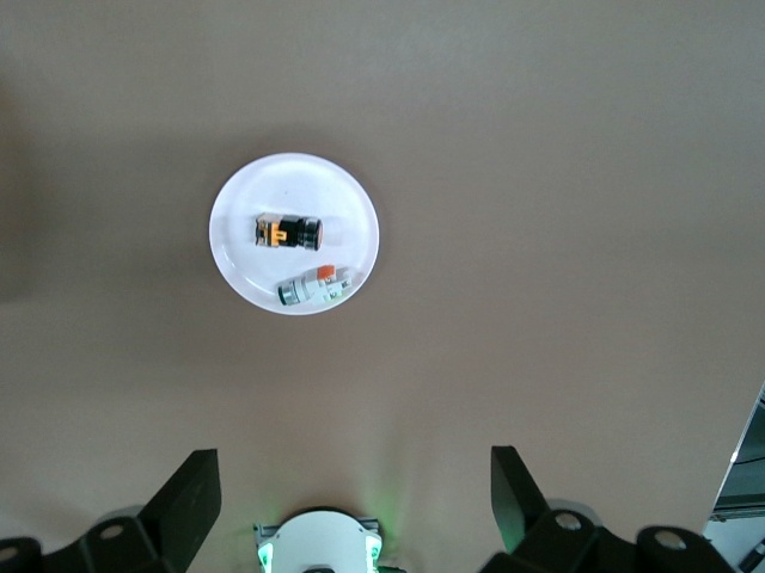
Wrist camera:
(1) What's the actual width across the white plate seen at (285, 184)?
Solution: 184 millimeters
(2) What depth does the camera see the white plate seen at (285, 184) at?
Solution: 497 millimeters
